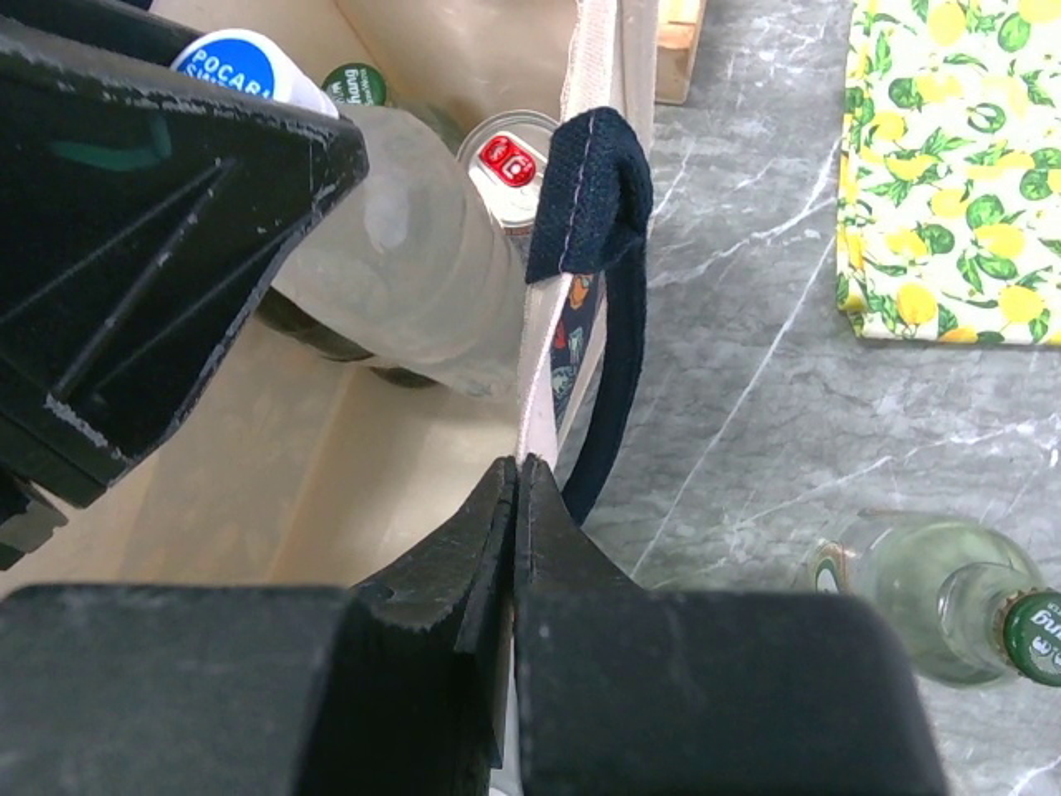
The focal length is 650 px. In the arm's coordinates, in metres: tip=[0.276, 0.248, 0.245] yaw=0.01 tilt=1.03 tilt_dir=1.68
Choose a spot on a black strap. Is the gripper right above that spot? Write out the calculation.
Black strap: at (594, 208)
Spot straight below the gripper: (583, 483)
Error right in the picture ≈ 0.020 m
Error up in the picture ≈ 0.055 m
Picture right, in the arm's axes = (cos(yaw), sin(yaw)) = (cos(0.01), sin(0.01)) = (1.000, 0.010)
Picture up, in the arm's axes = (-sin(yaw), cos(yaw)) = (-0.010, 1.000)
Move = error right · picture right + error up · picture up = 0.020 · (1.000, 0.010) + 0.055 · (-0.010, 1.000) = (0.019, 0.055) m
Target = tip + move = (0.276, 0.248) + (0.019, 0.055) = (0.295, 0.303) m
Distance to move = √(0.019² + 0.055²) = 0.058 m
Lined up (within 0.02 m)? 0.058 ≥ 0.02, so no
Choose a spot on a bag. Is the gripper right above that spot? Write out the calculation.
Bag: at (307, 471)
Spot straight below the gripper: (583, 483)
Error right in the picture ≈ -0.177 m
Error up in the picture ≈ 0.007 m
Picture right, in the arm's axes = (cos(yaw), sin(yaw)) = (cos(0.01), sin(0.01)) = (1.000, 0.010)
Picture up, in the arm's axes = (-sin(yaw), cos(yaw)) = (-0.010, 1.000)
Move = error right · picture right + error up · picture up = -0.177 · (1.000, 0.010) + 0.007 · (-0.010, 1.000) = (-0.177, 0.005) m
Target = tip + move = (0.276, 0.248) + (-0.177, 0.005) = (0.099, 0.253) m
Distance to move = √((-0.177)² + 0.005²) = 0.177 m
Lined up (within 0.02 m)? 0.177 ≥ 0.02, so no
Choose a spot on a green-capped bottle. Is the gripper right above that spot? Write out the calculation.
Green-capped bottle: at (973, 612)
Spot straight below the gripper: (583, 483)
Error right in the picture ≈ 0.129 m
Error up in the picture ≈ -0.042 m
Picture right, in the arm's axes = (cos(yaw), sin(yaw)) = (cos(0.01), sin(0.01)) = (1.000, 0.010)
Picture up, in the arm's axes = (-sin(yaw), cos(yaw)) = (-0.010, 1.000)
Move = error right · picture right + error up · picture up = 0.129 · (1.000, 0.010) + (-0.042) · (-0.010, 1.000) = (0.129, -0.041) m
Target = tip + move = (0.276, 0.248) + (0.129, -0.041) = (0.405, 0.207) m
Distance to move = √(0.129² + (-0.041)²) = 0.135 m
Lined up (within 0.02 m)? 0.135 ≥ 0.02, so no
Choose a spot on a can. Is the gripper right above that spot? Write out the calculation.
Can: at (503, 153)
Spot straight below the gripper: (583, 483)
Error right in the picture ≈ -0.030 m
Error up in the picture ≈ 0.134 m
Picture right, in the arm's axes = (cos(yaw), sin(yaw)) = (cos(0.01), sin(0.01)) = (1.000, 0.010)
Picture up, in the arm's axes = (-sin(yaw), cos(yaw)) = (-0.010, 1.000)
Move = error right · picture right + error up · picture up = -0.030 · (1.000, 0.010) + 0.134 · (-0.010, 1.000) = (-0.031, 0.134) m
Target = tip + move = (0.276, 0.248) + (-0.031, 0.134) = (0.245, 0.382) m
Distance to move = √((-0.031)² + 0.134²) = 0.138 m
Lined up (within 0.02 m)? 0.138 ≥ 0.02, so no
